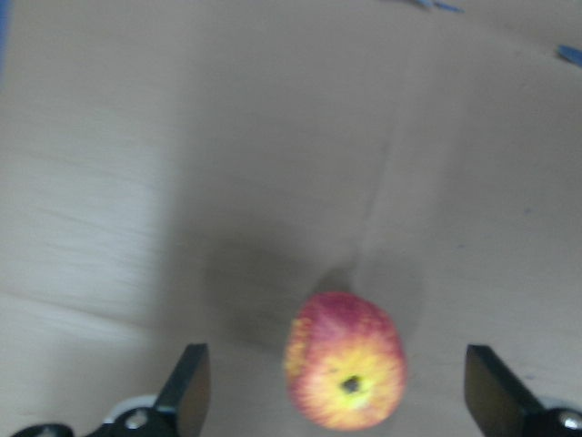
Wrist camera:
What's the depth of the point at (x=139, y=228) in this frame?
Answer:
around 26.1 centimeters
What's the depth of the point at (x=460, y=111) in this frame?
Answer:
around 26.1 centimeters
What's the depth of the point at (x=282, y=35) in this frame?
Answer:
around 25.1 centimeters
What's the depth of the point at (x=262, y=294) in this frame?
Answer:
around 26.8 centimeters
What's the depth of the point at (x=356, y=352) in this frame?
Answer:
around 21.3 centimeters
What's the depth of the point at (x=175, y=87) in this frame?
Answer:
around 25.2 centimeters
